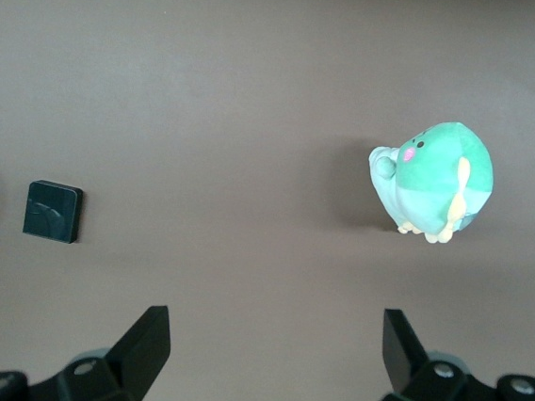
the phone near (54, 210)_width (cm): 7.8
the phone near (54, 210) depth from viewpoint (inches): 21.4
